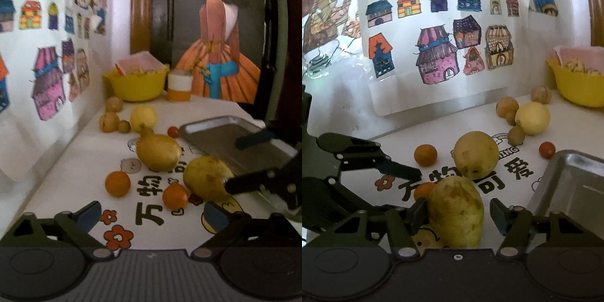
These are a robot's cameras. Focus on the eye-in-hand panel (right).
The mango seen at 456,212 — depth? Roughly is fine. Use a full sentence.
Along the camera's viewing axis, the mango seen at 456,212 is 13 centimeters out.

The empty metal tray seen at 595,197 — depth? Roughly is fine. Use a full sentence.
Along the camera's viewing axis, the empty metal tray seen at 595,197 is 15 centimeters out.

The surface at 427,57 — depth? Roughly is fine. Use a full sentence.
Along the camera's viewing axis, the surface at 427,57 is 28 centimeters out.

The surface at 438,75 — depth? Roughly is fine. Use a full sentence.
Along the camera's viewing axis, the surface at 438,75 is 31 centimeters out.

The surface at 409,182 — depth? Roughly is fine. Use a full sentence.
Along the camera's viewing axis, the surface at 409,182 is 23 centimeters out.

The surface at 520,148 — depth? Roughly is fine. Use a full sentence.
Along the camera's viewing axis, the surface at 520,148 is 25 centimeters out.

